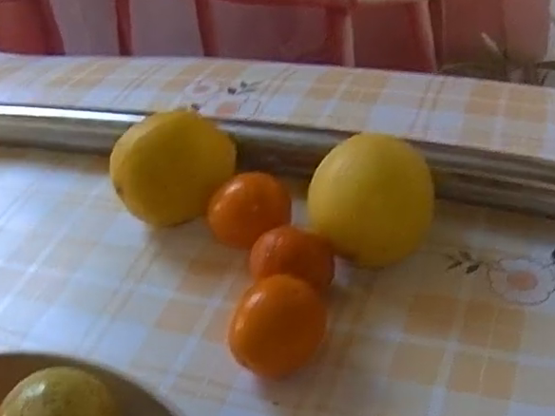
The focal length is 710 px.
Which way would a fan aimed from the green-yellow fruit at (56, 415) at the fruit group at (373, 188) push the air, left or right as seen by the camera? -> Right.
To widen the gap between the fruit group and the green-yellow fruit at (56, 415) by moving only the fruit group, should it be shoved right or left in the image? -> Right.
